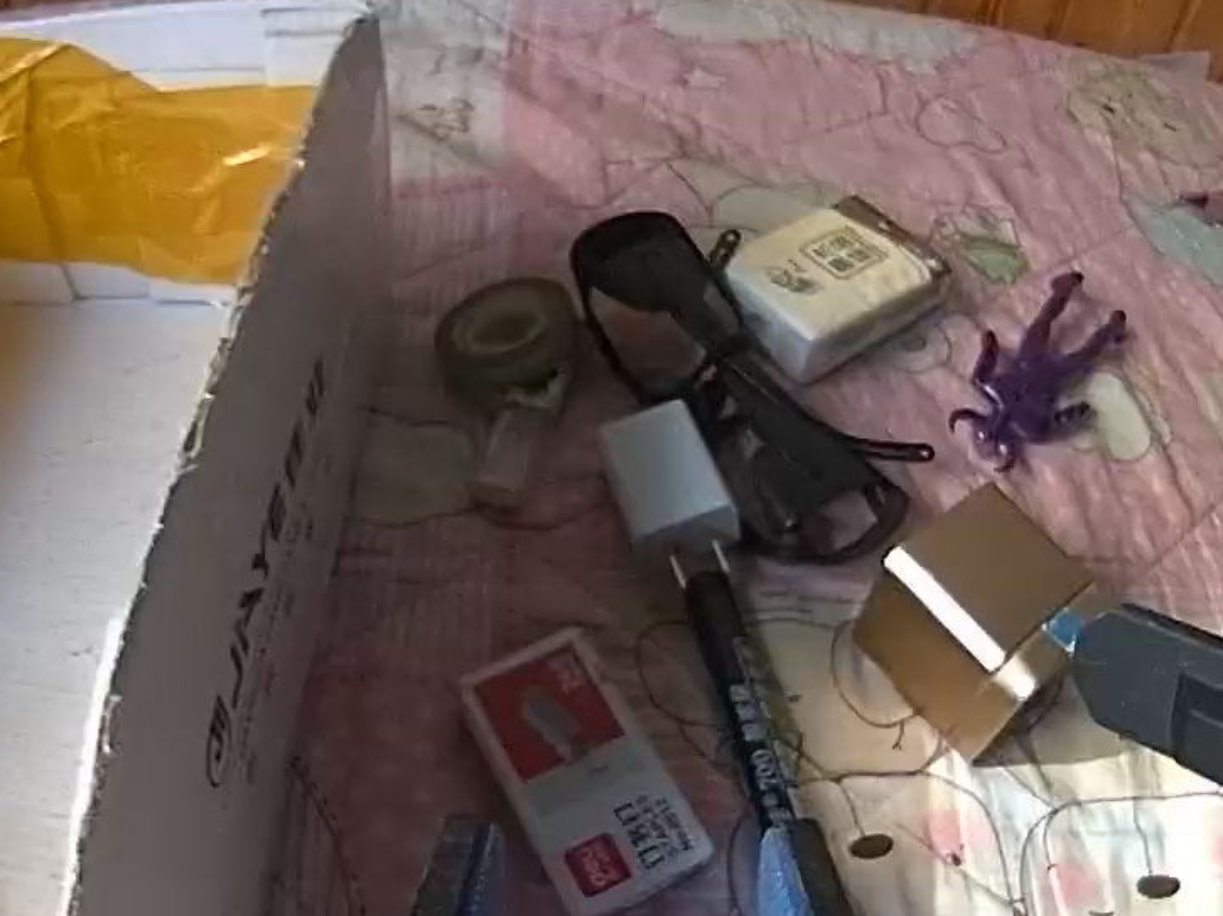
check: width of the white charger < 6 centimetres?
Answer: Yes
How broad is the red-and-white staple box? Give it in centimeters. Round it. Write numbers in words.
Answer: Four centimetres
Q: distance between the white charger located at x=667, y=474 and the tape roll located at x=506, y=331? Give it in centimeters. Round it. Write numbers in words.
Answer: Eight centimetres
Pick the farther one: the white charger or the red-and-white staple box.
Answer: The white charger
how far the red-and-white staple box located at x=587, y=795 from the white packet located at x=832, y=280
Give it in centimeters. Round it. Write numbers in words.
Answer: Twenty centimetres
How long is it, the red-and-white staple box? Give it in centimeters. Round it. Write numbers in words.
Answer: Seven centimetres
